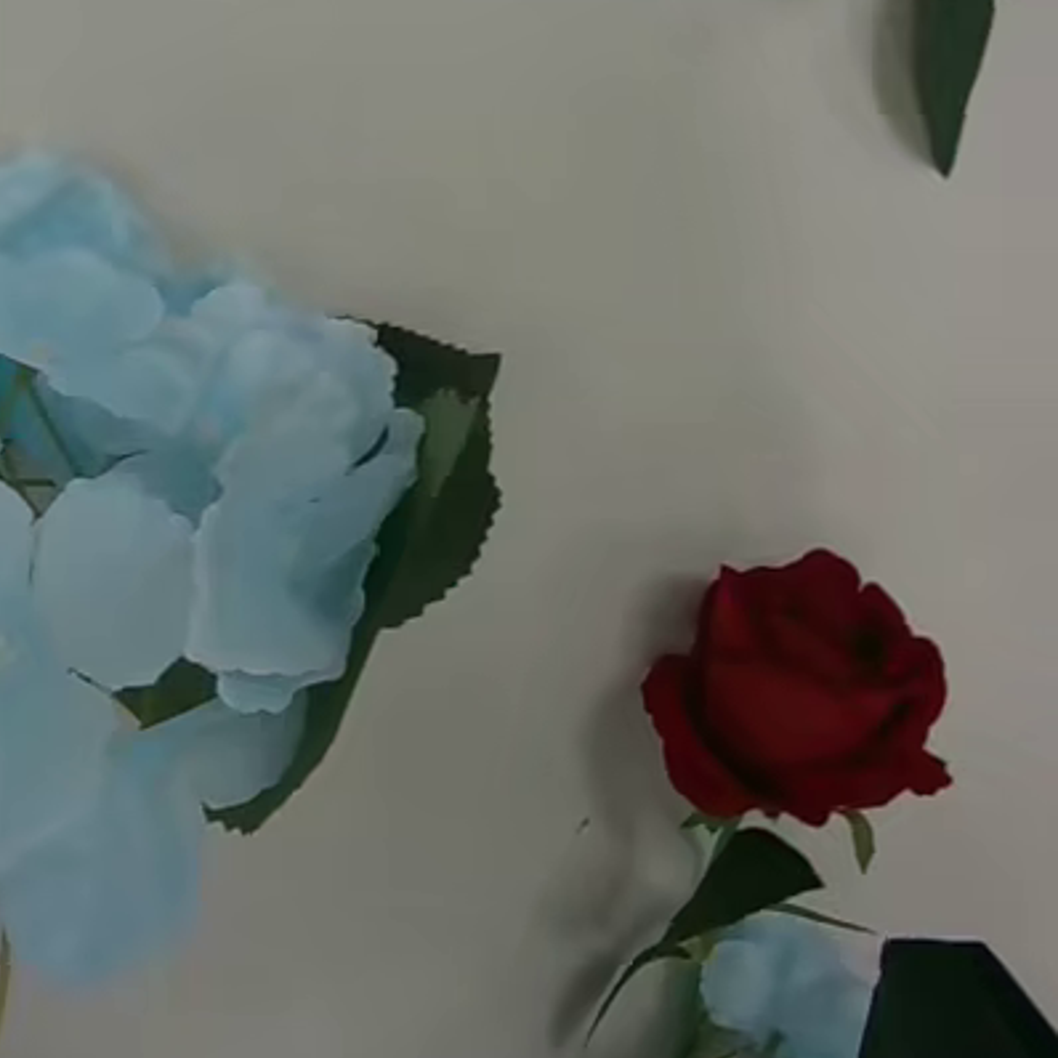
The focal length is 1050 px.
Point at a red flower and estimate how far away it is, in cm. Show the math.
Pixel: (812, 687)
Opposite edges: (653, 719), (942, 662)
Apparent size = sqrt((942 - 653)^2 + (719 - 662)^2) = 295 px
Real size ≈ 8.8 cm
Distance = focal length * real size / apparent size = 1050 * 8.8 / 295 = 31.3 cm
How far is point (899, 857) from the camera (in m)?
0.437
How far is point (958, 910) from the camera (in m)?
0.466
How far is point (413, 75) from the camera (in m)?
0.266
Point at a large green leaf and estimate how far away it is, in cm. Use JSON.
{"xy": [952, 19], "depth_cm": 32.9}
